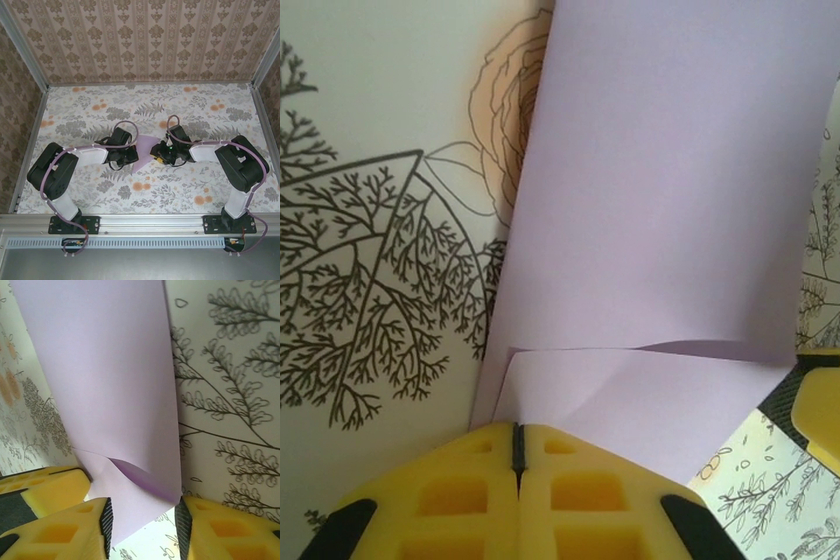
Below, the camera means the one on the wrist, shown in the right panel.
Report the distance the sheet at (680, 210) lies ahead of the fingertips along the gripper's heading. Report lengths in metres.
0.032 m
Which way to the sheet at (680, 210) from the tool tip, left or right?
right
